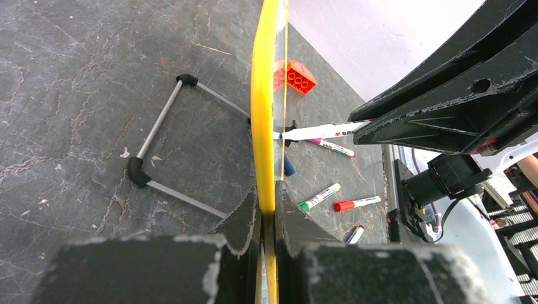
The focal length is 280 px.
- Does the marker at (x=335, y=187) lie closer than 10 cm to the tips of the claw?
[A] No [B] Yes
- [A] No
